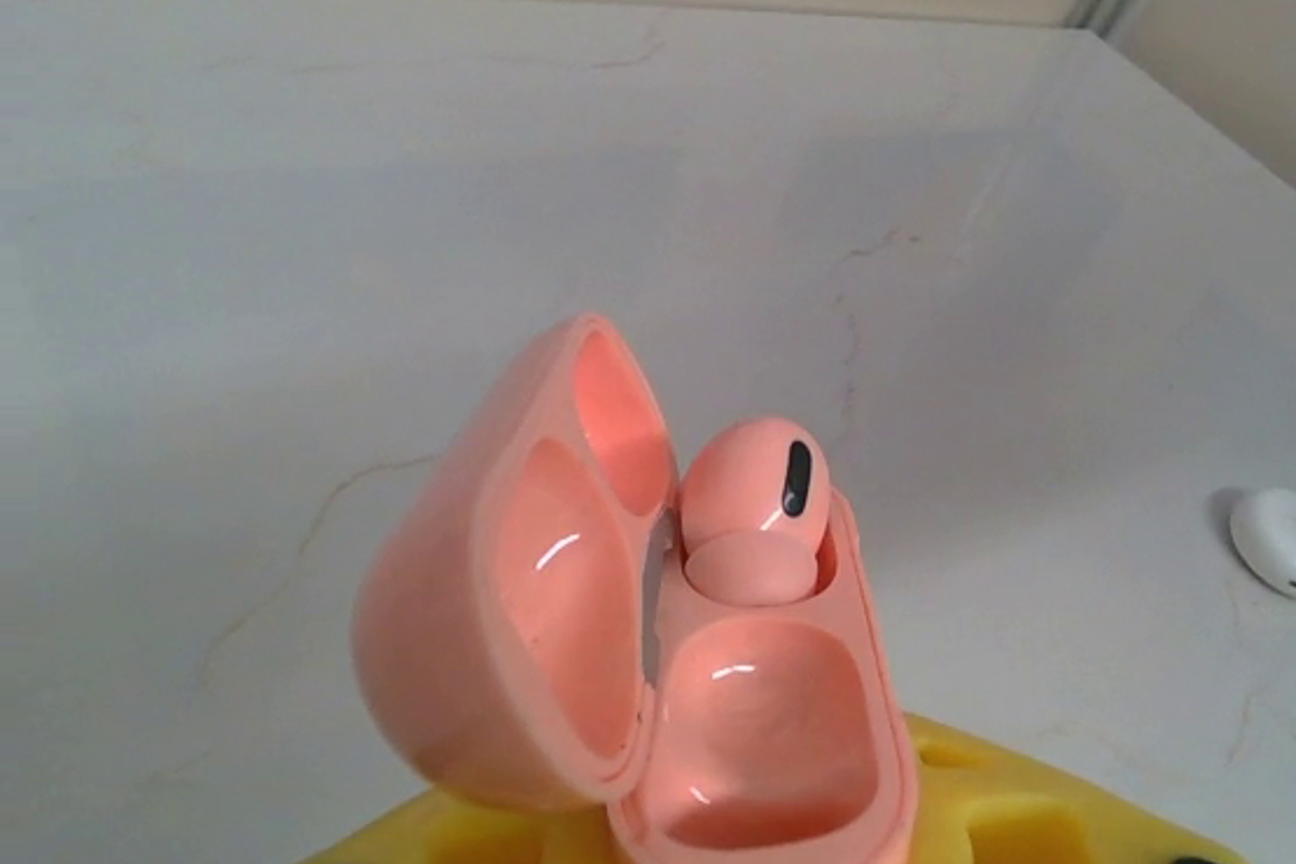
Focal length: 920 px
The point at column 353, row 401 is 0.0 centimeters above the work surface.
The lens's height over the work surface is 22.9 centimeters.
